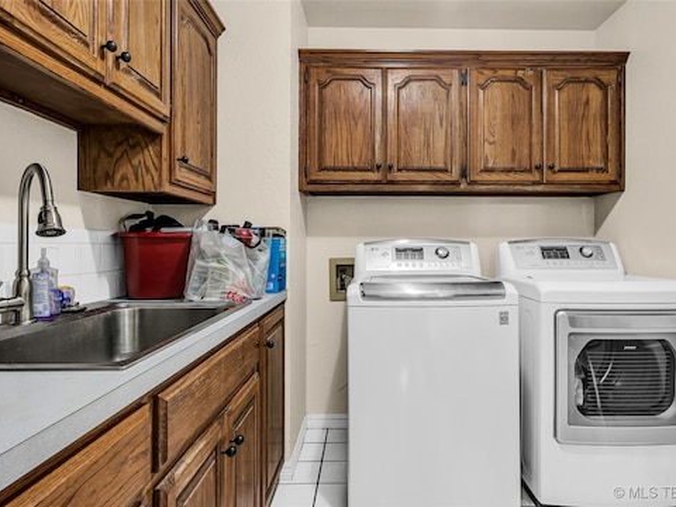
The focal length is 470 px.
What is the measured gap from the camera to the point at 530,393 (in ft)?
6.20

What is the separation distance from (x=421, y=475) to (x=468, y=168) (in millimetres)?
1473

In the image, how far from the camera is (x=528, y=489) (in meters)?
1.94

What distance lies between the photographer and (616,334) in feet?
5.76

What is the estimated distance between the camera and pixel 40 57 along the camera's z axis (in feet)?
3.50

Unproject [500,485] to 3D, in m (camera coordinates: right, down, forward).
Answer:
(0.62, 0.89, 1.76)

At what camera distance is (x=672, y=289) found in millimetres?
1754

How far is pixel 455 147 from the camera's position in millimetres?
2404

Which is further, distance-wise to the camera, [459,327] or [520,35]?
[520,35]

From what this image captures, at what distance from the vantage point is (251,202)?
2201 mm

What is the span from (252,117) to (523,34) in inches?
65.6

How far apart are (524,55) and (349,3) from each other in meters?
0.94

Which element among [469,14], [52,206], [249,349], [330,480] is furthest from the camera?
[469,14]

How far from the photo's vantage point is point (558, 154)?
238 cm

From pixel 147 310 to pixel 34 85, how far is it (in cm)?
75

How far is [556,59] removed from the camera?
2.36 m

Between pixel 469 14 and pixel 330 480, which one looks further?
pixel 469 14

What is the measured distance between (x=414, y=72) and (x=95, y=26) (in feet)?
5.19

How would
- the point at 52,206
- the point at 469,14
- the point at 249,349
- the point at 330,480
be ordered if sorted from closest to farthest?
the point at 52,206 → the point at 249,349 → the point at 330,480 → the point at 469,14

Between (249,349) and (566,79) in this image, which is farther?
(566,79)

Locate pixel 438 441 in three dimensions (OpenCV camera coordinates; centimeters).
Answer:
(39, 72, 177)

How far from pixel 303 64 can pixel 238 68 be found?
15.0 inches

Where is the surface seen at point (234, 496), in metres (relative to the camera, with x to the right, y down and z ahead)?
(-0.28, 0.67, 1.34)
